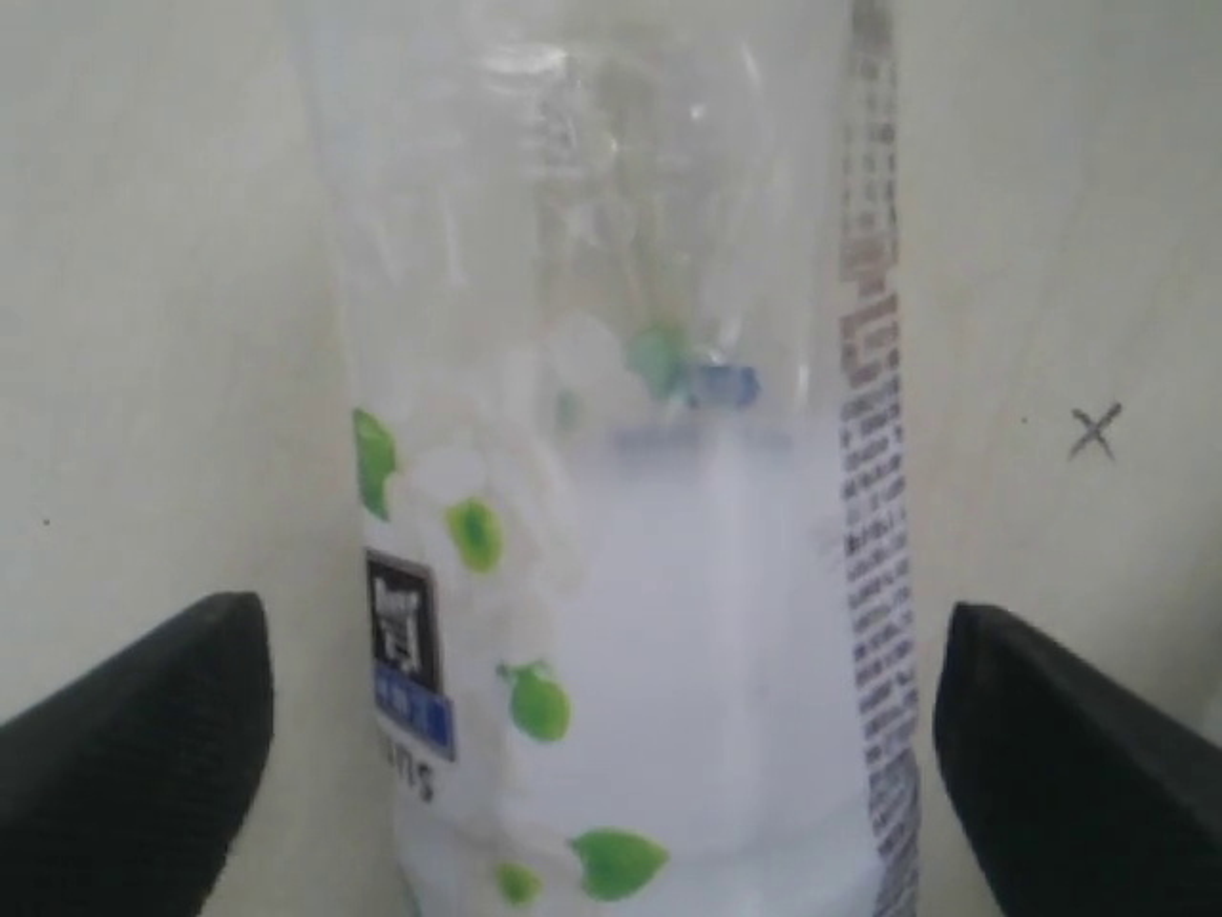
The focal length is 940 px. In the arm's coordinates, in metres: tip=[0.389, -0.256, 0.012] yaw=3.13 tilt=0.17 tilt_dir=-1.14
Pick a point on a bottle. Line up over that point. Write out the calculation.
Bottle: at (617, 291)
Spot straight below the gripper: (620, 666)
Error right in the image ≈ 0.001 m
Error up in the image ≈ 0.049 m
Image right, in the arm's axes = (cos(yaw), sin(yaw)) = (cos(3.13), sin(3.13)) = (-1.000, 0.012)
Image up, in the arm's axes = (-sin(yaw), cos(yaw)) = (-0.012, -1.000)
Move = error right * image right + error up * image up = 0.001 * (-1.000, 0.012) + 0.049 * (-0.012, -1.000) = (-0.002, -0.049) m
New position = tip + move = (0.389, -0.256) + (-0.002, -0.049) = (0.387, -0.305) m
Distance to move = sqrt((-0.002)^2 + (-0.049)^2) = 0.049 m
Lined up to begin with (within 0.02 m)? 0.049 >= 0.02, so no
